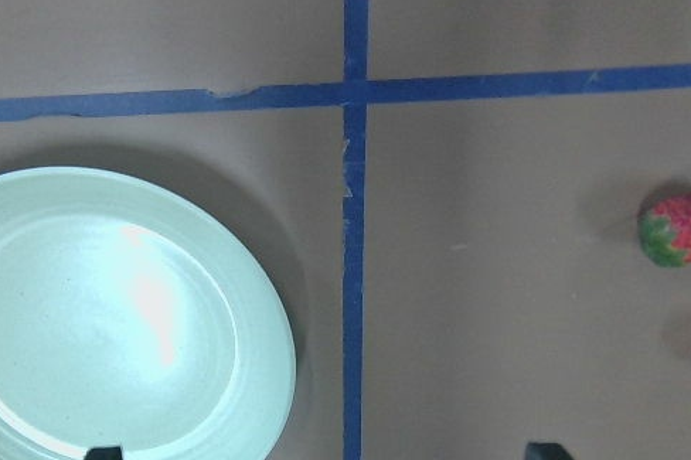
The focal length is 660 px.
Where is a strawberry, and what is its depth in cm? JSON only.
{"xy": [677, 227], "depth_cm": 28.1}
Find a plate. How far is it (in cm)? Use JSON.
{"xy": [72, 309], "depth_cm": 32.5}
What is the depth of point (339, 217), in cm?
30.6
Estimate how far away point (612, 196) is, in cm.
29.9
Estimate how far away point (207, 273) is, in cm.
31.2
